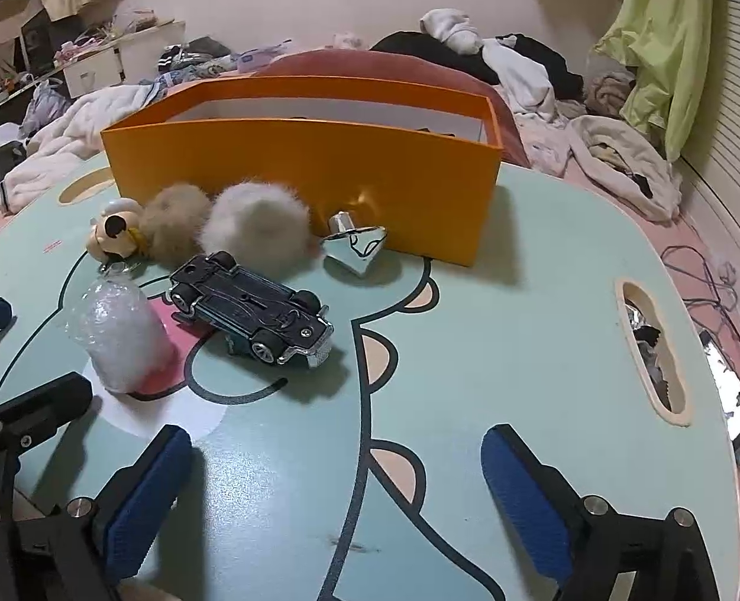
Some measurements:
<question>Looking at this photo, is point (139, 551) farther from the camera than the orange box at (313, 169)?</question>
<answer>No</answer>
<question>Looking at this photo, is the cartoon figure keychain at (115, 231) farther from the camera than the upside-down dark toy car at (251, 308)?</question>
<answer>Yes</answer>
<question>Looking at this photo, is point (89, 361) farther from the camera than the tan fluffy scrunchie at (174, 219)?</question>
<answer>No</answer>
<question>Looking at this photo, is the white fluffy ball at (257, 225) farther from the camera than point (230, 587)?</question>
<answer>Yes</answer>
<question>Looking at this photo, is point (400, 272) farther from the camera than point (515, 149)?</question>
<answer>No</answer>
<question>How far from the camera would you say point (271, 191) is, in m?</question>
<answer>0.160 meters</answer>
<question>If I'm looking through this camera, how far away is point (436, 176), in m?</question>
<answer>0.157 meters</answer>
